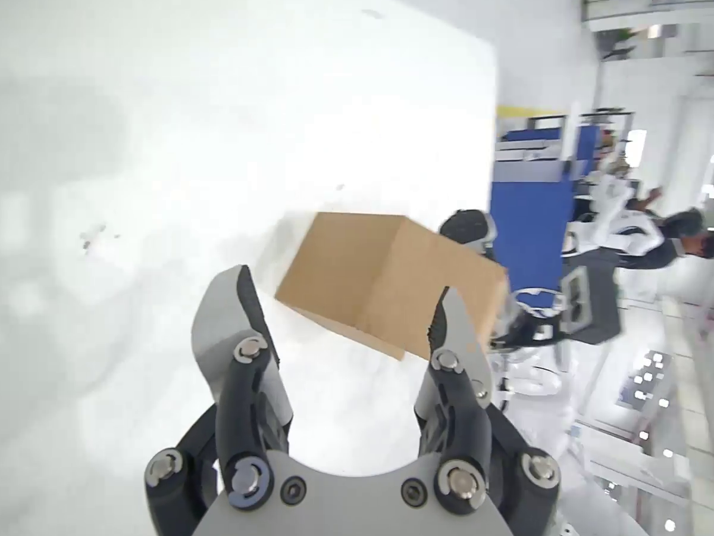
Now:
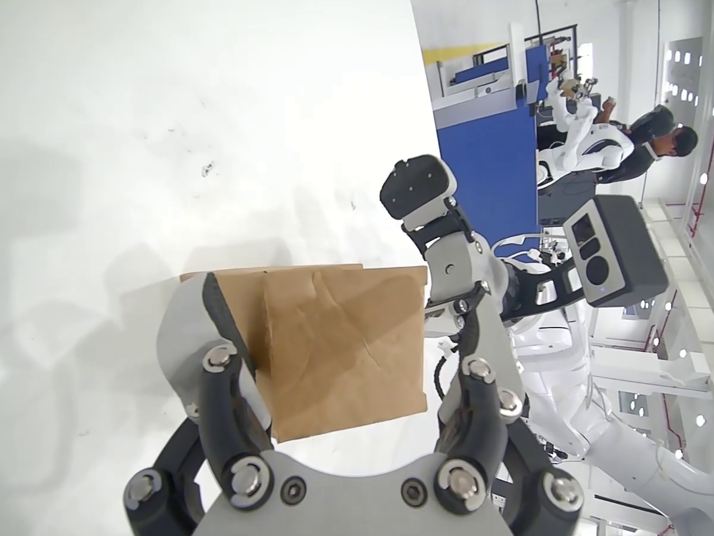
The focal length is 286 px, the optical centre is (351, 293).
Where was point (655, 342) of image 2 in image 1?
[643, 436]
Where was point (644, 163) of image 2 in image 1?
[667, 257]
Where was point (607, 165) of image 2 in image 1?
[632, 251]
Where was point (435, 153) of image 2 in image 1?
[485, 205]
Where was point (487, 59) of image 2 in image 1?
[540, 125]
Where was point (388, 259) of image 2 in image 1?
hidden
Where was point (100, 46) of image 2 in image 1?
[307, 85]
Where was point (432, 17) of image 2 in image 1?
[500, 76]
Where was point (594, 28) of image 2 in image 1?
[648, 117]
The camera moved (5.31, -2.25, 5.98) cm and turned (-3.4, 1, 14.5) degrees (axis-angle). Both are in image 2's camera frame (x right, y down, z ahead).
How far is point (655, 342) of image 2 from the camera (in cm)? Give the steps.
Match in image 1: (643, 436)
Lens distortion: too large to triangulate
Estimated depth ≈ 501.0 cm
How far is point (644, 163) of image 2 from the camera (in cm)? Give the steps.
Match in image 1: (667, 257)
Lens distortion: too large to triangulate
Estimated depth ≈ 169.4 cm
